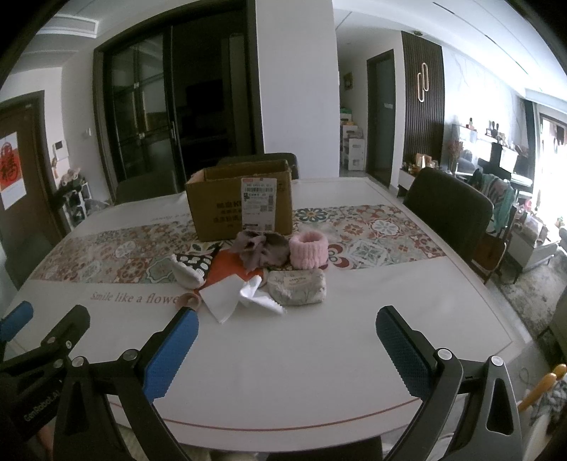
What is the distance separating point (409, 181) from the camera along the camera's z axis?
224.6cm

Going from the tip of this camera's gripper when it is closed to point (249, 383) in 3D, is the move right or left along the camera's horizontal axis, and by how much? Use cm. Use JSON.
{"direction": "left", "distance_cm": 4.9}

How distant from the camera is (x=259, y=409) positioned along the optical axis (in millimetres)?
203

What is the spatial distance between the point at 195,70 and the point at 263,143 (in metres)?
0.937

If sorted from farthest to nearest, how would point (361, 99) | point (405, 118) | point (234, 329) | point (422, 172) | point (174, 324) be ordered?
1. point (361, 99)
2. point (405, 118)
3. point (422, 172)
4. point (234, 329)
5. point (174, 324)

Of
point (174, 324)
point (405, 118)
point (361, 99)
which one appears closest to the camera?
point (174, 324)

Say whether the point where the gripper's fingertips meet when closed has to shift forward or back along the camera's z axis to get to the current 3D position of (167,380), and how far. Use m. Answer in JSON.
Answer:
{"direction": "back", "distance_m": 0.063}

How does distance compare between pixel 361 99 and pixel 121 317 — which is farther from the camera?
pixel 361 99

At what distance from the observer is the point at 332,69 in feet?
4.065

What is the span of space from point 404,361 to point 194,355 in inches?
11.29

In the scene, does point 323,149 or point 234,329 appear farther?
point 323,149

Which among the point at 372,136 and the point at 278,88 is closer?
the point at 278,88

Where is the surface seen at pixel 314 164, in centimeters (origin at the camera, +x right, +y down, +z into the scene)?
(22.1, -64.3, 166.5)

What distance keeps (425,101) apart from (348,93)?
1.896 m

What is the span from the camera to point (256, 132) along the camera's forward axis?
58.61 inches

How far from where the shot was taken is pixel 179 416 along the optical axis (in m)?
0.183

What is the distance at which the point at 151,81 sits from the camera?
1.208 metres

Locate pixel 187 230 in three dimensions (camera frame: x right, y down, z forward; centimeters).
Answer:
(-28.0, -3.8, 57.5)

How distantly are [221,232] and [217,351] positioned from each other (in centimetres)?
29.8

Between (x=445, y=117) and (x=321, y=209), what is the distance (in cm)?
294.9

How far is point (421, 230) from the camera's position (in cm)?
51.2

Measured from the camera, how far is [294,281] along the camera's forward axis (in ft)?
1.219

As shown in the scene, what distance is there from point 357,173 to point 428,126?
1.587 m

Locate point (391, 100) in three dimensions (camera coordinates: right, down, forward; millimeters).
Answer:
(1486, -2047, 2350)

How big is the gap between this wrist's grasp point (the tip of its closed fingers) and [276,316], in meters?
0.211

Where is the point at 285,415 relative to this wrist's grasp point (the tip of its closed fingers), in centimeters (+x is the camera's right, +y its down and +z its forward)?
(-0.3, 16.1, 6.6)

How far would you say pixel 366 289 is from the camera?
0.361 metres
